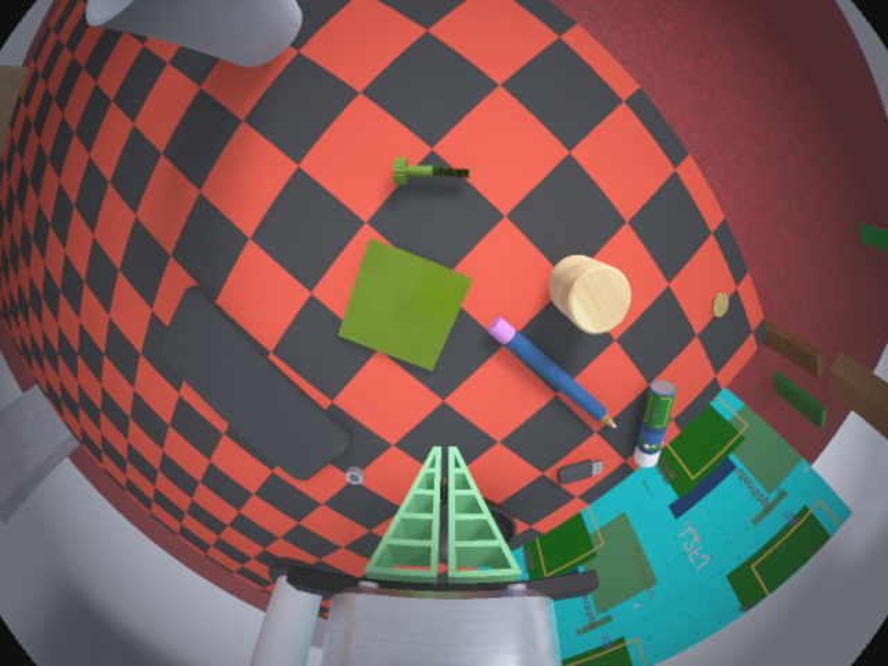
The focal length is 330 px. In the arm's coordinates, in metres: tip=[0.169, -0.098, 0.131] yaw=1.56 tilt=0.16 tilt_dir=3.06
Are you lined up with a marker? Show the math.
Marker: at (548, 369)
Going straight down, the gripper lands at: (444, 352)
Offset right in the image ~ 0.062 m
Offset up in the image ~ -0.006 m
Image right, in the arm's axes = (cos(yaw), sin(yaw)) = (cos(1.56), sin(1.56)) = (0.011, 1.000)
Image up, in the arm's axes = (-sin(yaw), cos(yaw)) = (-1.000, 0.011)
Move = offset right * image right + offset up * image up = 0.062 * (0.011, 1.000) + (-0.006) * (-1.000, 0.011) = (0.007, 0.062) m
New position = tip + move = (0.169, -0.098) + (0.007, 0.062) = (0.176, -0.036) m
Length of the move = sqrt(0.007**2 + 0.062**2) = 0.062 m
Lined up (within 0.02 m)? 0.062 >= 0.02, so no
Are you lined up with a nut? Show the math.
Nut: at (357, 476)
Going straight down, the gripper lands at: (444, 352)
Offset right in the image ~ -0.068 m
Offset up in the image ~ -0.109 m
Image right, in the arm's axes = (cos(yaw), sin(yaw)) = (cos(1.56), sin(1.56)) = (0.011, 1.000)
Image up, in the arm's axes = (-sin(yaw), cos(yaw)) = (-1.000, 0.011)
Move = offset right * image right + offset up * image up = -0.068 * (0.011, 1.000) + (-0.109) * (-1.000, 0.011) = (0.108, -0.069) m
New position = tip + move = (0.169, -0.098) + (0.108, -0.069) = (0.277, -0.167) m
Length of the move = sqrt(0.108**2 + (-0.069)**2) = 0.128 m
Lined up (within 0.02 m)? 0.128 >= 0.02, so no
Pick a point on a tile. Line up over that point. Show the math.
Tile: at (403, 304)
Going straight down, the gripper lands at: (444, 352)
Offset right in the image ~ -0.023 m
Offset up in the image ~ 0.031 m
Image right, in the arm's axes = (cos(yaw), sin(yaw)) = (cos(1.56), sin(1.56)) = (0.011, 1.000)
Image up, in the arm's axes = (-sin(yaw), cos(yaw)) = (-1.000, 0.011)
Move = offset right * image right + offset up * image up = -0.023 * (0.011, 1.000) + 0.031 * (-1.000, 0.011) = (-0.031, -0.023) m
New position = tip + move = (0.169, -0.098) + (-0.031, -0.023) = (0.138, -0.121) m
Length of the move = sqrt((-0.031)**2 + (-0.023)**2) = 0.039 m
Lined up before moving (within 0.02 m)? 0.039 >= 0.02, so no
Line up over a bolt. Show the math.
Bolt: at (423, 171)
Going straight down, the gripper lands at: (444, 352)
Offset right in the image ~ -0.011 m
Offset up in the image ~ 0.102 m
Image right, in the arm's axes = (cos(yaw), sin(yaw)) = (cos(1.56), sin(1.56)) = (0.011, 1.000)
Image up, in the arm's axes = (-sin(yaw), cos(yaw)) = (-1.000, 0.011)
Move = offset right * image right + offset up * image up = -0.011 * (0.011, 1.000) + 0.102 * (-1.000, 0.011) = (-0.102, -0.010) m
New position = tip + move = (0.169, -0.098) + (-0.102, -0.010) = (0.067, -0.108) m
Length of the move = sqrt((-0.102)**2 + (-0.010)**2) = 0.102 m
Lined up before moving (within 0.02 m)? 0.102 >= 0.02, so no
